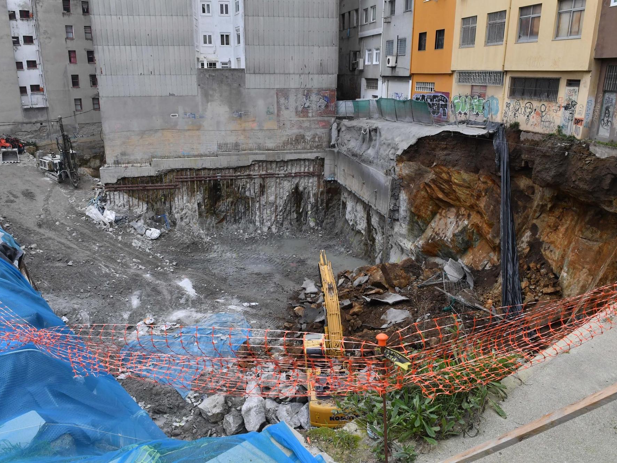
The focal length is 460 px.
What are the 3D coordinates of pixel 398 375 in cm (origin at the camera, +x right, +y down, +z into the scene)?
(108, 172, 548)

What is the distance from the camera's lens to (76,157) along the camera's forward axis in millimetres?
32300

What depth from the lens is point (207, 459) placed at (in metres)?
5.35

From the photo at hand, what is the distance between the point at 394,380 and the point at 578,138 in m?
10.9

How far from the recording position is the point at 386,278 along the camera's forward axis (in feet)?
47.7

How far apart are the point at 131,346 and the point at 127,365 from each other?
3010 millimetres

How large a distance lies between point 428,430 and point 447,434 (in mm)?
261

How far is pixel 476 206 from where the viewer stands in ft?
47.9

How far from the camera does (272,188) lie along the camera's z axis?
2333 cm

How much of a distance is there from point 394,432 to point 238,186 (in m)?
18.8

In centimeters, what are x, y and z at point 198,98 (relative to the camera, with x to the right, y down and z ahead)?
(-523, -631, 2190)

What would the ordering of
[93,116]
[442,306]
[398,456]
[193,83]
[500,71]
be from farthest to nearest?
[93,116] > [193,83] > [500,71] > [442,306] > [398,456]

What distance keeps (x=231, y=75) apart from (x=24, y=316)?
54.7 ft

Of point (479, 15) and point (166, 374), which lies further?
point (479, 15)

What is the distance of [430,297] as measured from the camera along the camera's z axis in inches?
517

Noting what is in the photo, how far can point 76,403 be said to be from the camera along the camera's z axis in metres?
6.36

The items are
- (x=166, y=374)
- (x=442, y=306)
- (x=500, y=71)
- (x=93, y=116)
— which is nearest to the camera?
(x=166, y=374)

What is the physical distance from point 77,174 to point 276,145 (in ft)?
32.7

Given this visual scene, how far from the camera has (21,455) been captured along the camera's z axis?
4925 millimetres

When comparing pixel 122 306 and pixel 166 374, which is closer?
pixel 166 374

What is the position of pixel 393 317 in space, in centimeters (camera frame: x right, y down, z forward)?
(232, 235, 1256)

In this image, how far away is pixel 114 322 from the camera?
13.7 meters

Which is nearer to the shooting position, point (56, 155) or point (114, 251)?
point (114, 251)
